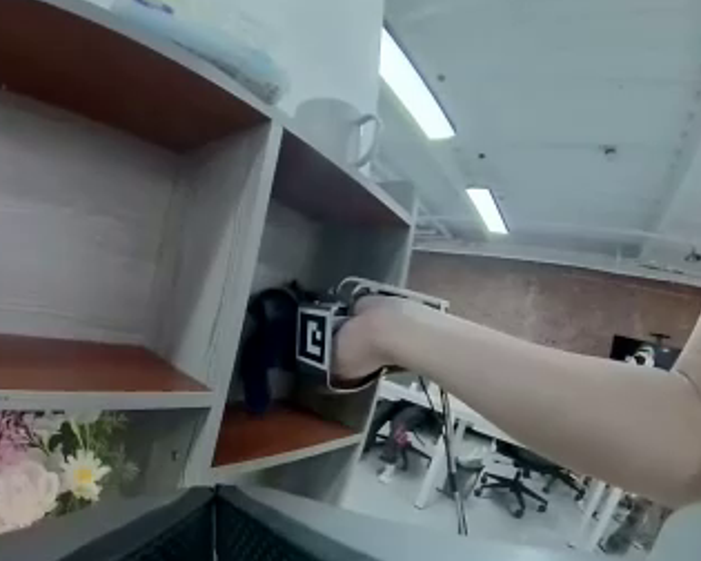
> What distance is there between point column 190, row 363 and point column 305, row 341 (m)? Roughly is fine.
0.11
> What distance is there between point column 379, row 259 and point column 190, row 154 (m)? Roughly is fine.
0.28
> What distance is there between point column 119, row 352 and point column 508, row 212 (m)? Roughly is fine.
4.83
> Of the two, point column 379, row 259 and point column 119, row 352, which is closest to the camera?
point column 119, row 352
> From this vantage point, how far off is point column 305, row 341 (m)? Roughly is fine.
0.31
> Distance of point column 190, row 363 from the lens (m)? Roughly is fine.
0.24
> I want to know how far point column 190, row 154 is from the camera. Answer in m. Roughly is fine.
0.29
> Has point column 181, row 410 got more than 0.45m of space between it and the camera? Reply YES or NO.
NO
